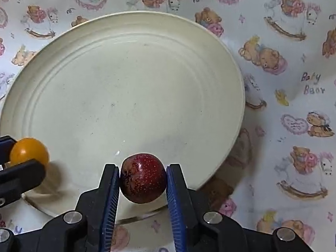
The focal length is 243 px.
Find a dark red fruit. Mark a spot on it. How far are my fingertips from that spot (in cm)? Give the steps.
Where the fingertips would meet: pixel (144, 175), depth ≈ 12.9 cm
Dark red fruit: pixel (142, 178), depth ≈ 10.9 cm
Ahead = object depth - fingertip depth = 10.9 - 12.9 = -2.0 cm
Right of the fingertips ≈ -0.1 cm
Down from the fingertips ≈ -0.4 cm
Distance = sqrt(ahead^2 + right^2 + down^2) = sqrt((-2.0)^2 + (-0.1)^2 + (-0.4)^2) = 2.0 cm
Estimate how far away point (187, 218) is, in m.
0.077
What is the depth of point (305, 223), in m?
0.125
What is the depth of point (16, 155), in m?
0.140
